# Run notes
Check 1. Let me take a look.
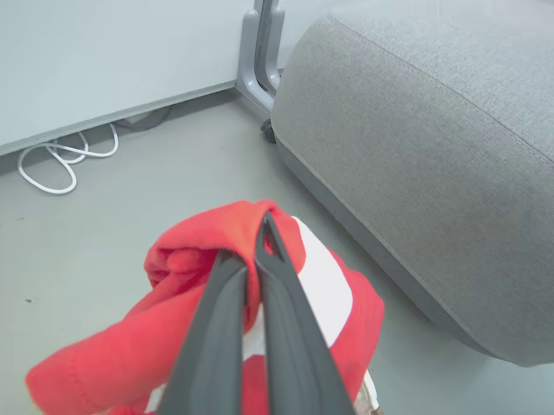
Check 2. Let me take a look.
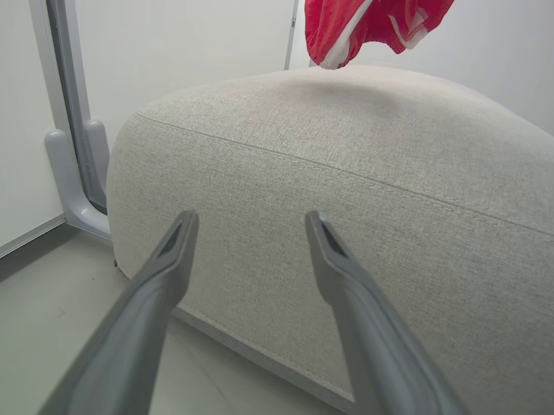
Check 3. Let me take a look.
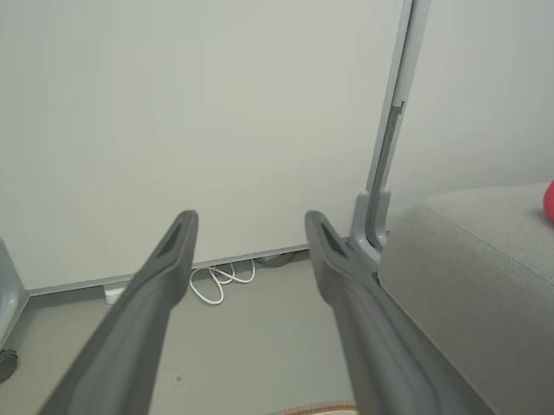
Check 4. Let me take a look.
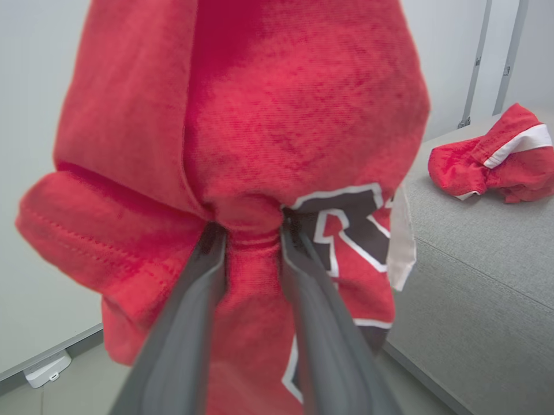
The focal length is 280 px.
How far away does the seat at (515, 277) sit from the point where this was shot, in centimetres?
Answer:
36.2cm.
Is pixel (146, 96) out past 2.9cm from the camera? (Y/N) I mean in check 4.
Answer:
Y.
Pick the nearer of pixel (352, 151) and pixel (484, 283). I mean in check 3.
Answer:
Pixel (484, 283).
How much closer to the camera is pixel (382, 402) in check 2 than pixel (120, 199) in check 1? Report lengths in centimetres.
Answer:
48.5cm.
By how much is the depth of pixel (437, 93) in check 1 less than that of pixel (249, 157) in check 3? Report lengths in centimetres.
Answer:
37.2cm.
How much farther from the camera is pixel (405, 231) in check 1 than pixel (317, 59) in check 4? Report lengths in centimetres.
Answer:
32.3cm.
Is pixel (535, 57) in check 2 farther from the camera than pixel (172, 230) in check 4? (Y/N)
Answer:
Y.
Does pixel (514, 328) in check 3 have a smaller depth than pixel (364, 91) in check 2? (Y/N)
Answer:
N.
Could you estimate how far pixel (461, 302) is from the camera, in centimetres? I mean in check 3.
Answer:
49.0cm.
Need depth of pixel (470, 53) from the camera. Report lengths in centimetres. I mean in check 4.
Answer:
119.5cm.
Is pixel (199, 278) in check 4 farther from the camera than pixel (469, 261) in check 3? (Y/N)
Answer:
N.
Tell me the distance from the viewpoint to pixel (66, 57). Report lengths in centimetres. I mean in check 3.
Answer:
48.2cm.
